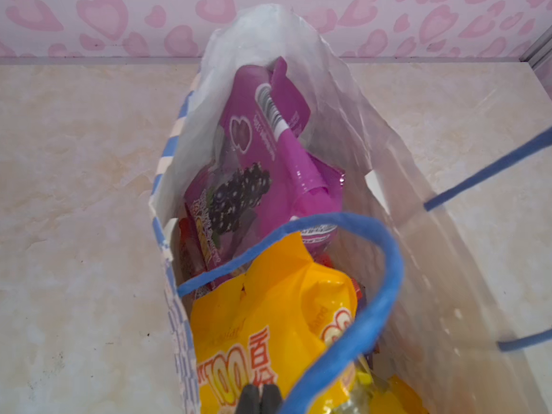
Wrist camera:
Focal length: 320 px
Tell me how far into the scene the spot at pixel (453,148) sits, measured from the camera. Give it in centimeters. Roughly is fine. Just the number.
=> 61
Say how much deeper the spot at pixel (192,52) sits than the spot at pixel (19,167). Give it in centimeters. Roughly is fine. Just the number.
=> 16
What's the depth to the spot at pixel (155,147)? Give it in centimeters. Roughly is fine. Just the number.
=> 48
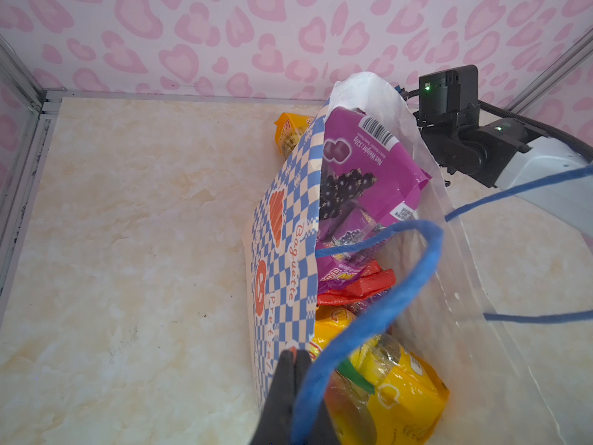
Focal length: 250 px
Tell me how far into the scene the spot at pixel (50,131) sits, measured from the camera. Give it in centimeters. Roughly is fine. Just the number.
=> 45
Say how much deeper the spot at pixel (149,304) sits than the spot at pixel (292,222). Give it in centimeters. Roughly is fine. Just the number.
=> 18
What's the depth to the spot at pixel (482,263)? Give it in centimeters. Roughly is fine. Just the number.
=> 51
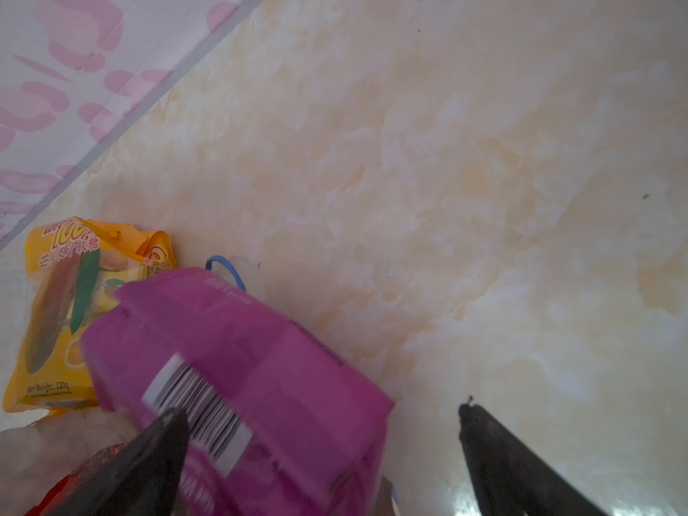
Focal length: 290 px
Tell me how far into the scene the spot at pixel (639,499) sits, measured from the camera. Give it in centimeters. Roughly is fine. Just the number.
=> 13
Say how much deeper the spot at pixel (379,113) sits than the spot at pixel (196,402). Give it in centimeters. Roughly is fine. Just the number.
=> 7
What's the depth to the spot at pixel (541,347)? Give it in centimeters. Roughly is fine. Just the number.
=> 15
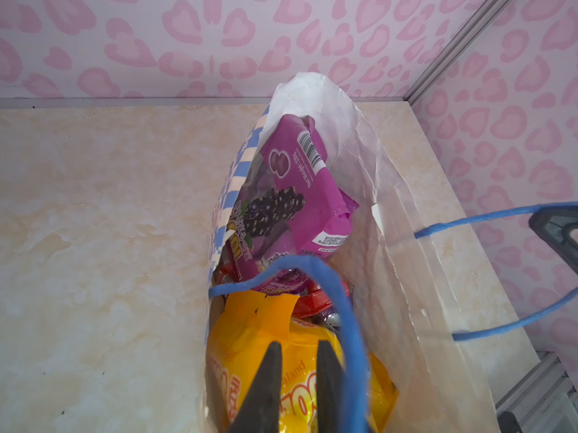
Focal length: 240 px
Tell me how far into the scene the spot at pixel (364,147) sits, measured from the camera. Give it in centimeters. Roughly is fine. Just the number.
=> 22
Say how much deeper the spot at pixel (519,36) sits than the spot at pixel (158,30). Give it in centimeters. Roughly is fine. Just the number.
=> 12
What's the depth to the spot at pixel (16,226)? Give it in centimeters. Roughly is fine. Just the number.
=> 34
